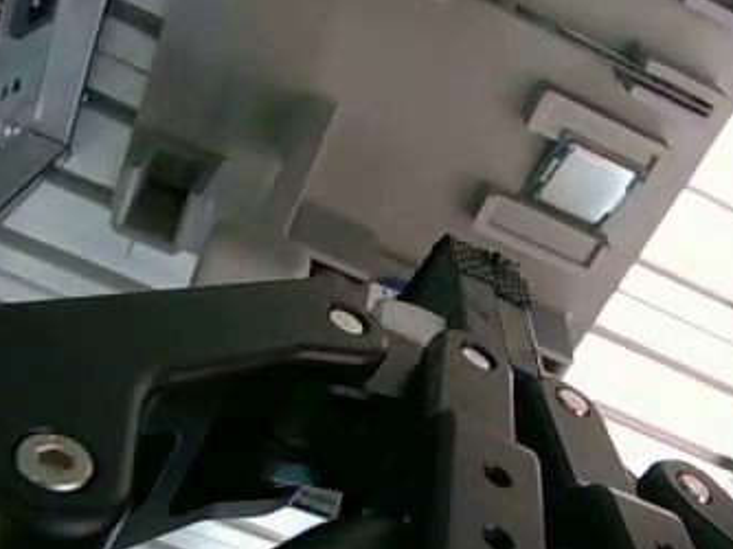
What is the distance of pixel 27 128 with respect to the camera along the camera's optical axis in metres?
0.363

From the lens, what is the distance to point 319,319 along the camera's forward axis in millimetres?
115

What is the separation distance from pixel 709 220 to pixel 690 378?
8.4cm

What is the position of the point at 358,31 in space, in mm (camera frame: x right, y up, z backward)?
(-3, 93, -343)

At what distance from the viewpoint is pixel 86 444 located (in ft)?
0.255

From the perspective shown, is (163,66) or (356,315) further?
(163,66)

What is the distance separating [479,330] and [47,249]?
0.316m

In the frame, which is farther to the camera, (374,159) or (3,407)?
(374,159)

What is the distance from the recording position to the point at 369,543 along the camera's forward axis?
0.087 meters

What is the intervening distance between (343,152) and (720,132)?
0.155 meters

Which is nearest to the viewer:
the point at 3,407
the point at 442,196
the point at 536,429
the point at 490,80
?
the point at 3,407

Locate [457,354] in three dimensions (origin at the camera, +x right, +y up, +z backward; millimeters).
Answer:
(13, -12, -126)

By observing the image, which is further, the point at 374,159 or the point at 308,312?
the point at 374,159

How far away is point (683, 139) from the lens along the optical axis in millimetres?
350

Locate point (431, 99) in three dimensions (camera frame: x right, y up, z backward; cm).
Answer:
(2.6, 6.9, -35.2)

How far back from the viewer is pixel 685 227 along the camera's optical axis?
0.376 meters

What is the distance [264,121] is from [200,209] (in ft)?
0.151

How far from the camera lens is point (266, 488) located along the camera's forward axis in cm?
11.2

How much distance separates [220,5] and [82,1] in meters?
0.052

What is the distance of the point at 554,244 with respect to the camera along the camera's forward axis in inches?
14.50

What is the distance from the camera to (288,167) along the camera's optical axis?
297 millimetres

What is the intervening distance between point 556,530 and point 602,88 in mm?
267

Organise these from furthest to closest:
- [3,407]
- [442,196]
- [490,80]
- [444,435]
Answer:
[442,196] → [490,80] → [444,435] → [3,407]
